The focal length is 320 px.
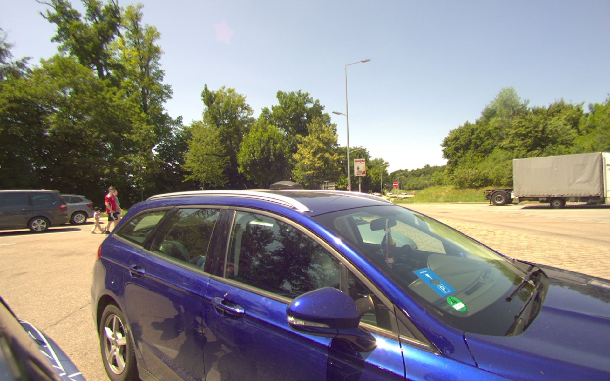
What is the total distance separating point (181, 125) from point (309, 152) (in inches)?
1193

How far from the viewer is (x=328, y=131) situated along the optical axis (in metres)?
24.4

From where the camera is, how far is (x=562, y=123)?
116ft

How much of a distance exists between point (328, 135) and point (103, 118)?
71.6ft

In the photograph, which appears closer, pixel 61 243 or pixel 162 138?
pixel 61 243

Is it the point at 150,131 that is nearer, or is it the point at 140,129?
the point at 140,129

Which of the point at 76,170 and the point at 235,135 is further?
the point at 235,135

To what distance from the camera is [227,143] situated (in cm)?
5064

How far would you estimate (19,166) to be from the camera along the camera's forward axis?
21.4 m

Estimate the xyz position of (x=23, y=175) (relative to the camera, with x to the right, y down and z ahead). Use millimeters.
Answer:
(-18667, -926, 21331)

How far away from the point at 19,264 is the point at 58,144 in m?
21.1

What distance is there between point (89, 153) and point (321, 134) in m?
19.9

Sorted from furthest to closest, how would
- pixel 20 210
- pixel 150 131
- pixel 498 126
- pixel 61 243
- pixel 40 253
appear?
pixel 498 126 → pixel 150 131 → pixel 20 210 → pixel 61 243 → pixel 40 253

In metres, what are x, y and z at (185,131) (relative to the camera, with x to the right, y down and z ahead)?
(-15.22, -7.40, 41.88)

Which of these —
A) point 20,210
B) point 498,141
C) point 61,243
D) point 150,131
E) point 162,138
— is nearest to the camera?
point 61,243

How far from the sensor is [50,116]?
927 inches

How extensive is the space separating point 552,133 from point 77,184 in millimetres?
46954

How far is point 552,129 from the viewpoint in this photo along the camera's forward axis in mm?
34482

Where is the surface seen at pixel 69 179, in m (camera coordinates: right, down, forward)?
(-18.86, -0.75, 25.89)

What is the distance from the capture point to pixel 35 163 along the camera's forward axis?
890 inches

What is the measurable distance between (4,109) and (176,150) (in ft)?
62.0

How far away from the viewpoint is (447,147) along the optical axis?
4988 centimetres

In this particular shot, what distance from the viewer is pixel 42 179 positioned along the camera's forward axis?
2453 cm
